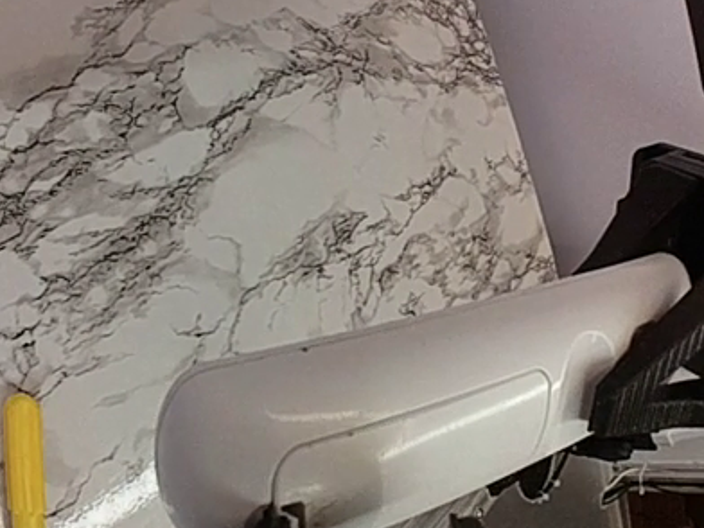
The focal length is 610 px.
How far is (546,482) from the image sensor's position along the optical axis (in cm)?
62.0

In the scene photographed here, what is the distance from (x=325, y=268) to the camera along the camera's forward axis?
0.421 m

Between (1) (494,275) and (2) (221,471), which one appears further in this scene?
(1) (494,275)

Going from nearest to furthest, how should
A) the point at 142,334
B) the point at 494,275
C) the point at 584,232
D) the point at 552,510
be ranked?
1. the point at 142,334
2. the point at 494,275
3. the point at 552,510
4. the point at 584,232

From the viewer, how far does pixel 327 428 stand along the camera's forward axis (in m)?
0.096

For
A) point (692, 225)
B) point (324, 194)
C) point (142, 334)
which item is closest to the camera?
point (692, 225)

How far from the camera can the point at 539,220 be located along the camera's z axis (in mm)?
686

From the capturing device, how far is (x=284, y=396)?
96 mm

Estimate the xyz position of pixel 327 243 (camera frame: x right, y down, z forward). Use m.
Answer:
(-0.017, -0.014, 0.425)

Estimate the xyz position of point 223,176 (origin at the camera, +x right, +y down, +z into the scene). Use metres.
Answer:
(-0.079, -0.053, 0.364)

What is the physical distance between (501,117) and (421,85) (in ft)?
0.504

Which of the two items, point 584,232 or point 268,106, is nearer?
point 268,106

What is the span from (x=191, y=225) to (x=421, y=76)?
0.288 m

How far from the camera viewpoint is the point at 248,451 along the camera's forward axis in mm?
91

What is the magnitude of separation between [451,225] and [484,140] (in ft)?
0.395

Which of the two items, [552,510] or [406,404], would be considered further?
[552,510]

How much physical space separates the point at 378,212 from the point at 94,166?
230 millimetres

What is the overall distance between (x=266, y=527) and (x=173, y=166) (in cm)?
28.3

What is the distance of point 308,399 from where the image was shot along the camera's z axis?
9.7 centimetres

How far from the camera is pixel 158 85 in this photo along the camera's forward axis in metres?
0.335

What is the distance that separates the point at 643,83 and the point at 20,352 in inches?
24.77

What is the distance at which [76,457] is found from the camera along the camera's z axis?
0.908 ft

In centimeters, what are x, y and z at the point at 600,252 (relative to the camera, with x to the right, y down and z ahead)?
(6.8, -0.3, 15.6)
